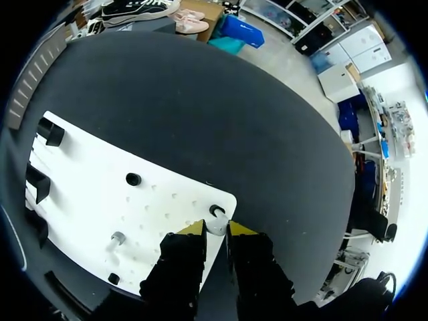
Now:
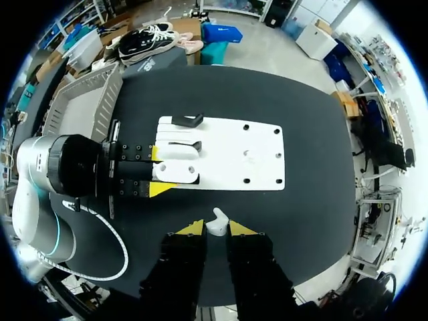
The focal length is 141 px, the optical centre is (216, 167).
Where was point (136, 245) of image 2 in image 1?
out of view
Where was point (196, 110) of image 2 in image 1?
[82, 107]
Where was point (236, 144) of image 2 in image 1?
[104, 210]
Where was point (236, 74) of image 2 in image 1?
[198, 53]
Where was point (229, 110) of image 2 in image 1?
[127, 122]
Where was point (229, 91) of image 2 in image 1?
[156, 80]
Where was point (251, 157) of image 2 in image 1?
[130, 247]
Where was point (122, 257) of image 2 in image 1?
out of view
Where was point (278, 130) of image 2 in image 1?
[221, 211]
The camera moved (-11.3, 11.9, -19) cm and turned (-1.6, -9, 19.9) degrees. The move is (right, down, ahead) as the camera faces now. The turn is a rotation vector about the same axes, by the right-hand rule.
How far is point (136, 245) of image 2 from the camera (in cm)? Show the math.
Same point in image 1: out of view, so can't triangulate
Estimated depth ≈ 26.1 cm
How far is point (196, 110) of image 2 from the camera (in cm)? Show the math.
Same point in image 1: (82, 107)
Lens distortion: too large to triangulate
Estimated depth ≈ 31.4 cm
